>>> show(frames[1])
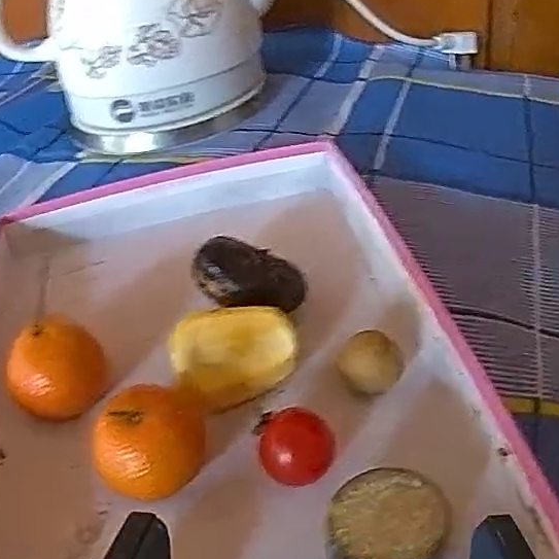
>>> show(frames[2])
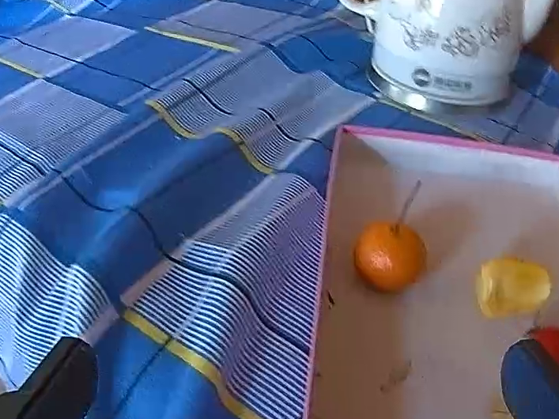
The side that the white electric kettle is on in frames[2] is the right.
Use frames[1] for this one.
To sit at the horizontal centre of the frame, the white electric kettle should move right.
